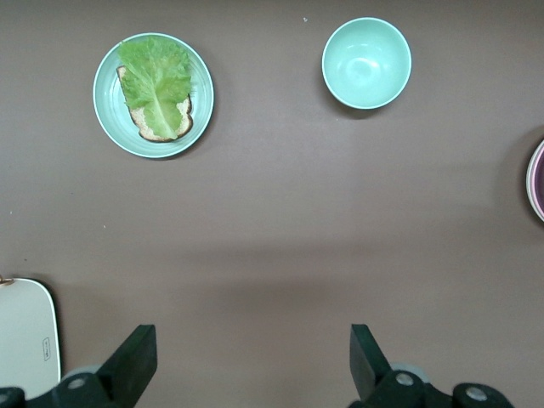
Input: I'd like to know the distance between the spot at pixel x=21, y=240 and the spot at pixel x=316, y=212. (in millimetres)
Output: Around 531 millimetres.
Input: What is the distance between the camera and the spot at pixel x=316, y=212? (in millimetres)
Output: Around 569 millimetres.
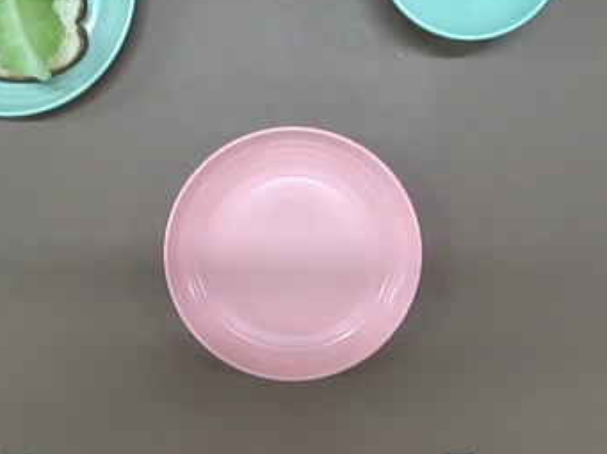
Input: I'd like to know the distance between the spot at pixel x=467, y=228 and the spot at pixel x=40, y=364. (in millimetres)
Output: Around 366 millimetres.
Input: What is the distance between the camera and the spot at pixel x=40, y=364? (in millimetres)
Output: Around 564 millimetres.
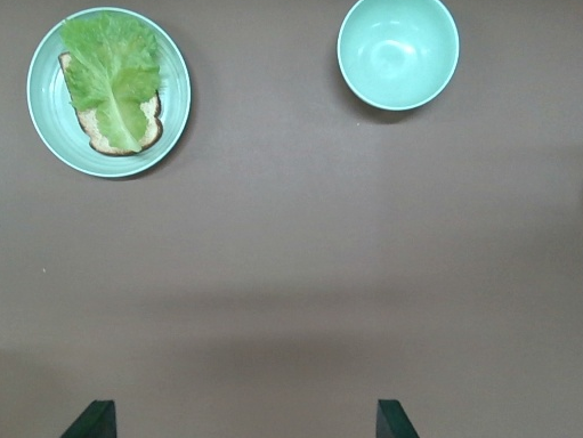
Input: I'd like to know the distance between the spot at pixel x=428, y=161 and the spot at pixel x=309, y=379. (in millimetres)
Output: Around 318 millimetres.
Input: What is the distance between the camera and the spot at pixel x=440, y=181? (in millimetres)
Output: Around 564 millimetres.
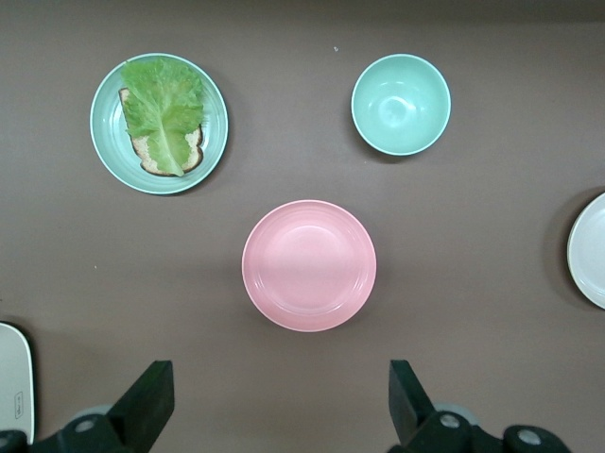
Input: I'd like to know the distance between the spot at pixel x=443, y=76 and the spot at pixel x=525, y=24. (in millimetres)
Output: Around 140 millimetres.
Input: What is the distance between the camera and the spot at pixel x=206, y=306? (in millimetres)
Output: Around 572 millimetres.
